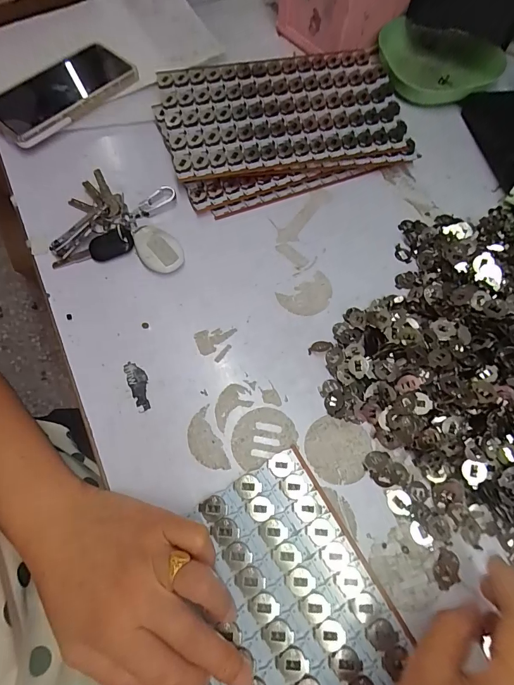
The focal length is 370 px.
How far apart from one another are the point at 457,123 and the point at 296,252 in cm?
29.2

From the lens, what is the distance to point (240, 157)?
38.1cm

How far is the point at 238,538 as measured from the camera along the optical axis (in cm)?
27.1

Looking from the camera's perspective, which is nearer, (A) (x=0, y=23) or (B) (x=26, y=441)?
(B) (x=26, y=441)

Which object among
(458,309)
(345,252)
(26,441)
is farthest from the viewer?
(345,252)

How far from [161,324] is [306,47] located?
0.401m

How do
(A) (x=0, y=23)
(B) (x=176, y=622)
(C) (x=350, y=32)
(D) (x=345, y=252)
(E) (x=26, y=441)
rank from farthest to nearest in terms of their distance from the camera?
(A) (x=0, y=23), (C) (x=350, y=32), (D) (x=345, y=252), (E) (x=26, y=441), (B) (x=176, y=622)

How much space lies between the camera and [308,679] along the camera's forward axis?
0.785 ft

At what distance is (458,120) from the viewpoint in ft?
1.515

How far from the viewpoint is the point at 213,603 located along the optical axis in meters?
0.226

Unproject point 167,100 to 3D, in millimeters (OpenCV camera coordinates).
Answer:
(-98, -263, 403)

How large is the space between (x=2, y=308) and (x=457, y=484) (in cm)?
133.4

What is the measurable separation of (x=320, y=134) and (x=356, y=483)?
0.349 metres

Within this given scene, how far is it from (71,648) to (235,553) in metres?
0.111

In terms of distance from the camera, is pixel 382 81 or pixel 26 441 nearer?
pixel 26 441

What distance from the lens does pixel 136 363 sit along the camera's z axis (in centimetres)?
32.4

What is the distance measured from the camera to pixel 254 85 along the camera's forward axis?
41.0 centimetres

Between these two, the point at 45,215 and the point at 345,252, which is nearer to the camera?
the point at 345,252

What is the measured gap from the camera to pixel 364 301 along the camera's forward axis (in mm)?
351

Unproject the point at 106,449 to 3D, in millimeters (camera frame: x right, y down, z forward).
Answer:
(-120, 85, 294)

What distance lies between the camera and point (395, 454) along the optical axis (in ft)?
0.987

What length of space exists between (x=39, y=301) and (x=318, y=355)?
1.150 m

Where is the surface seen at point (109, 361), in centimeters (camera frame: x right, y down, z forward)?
(-13.0, 1.7, 32.4)
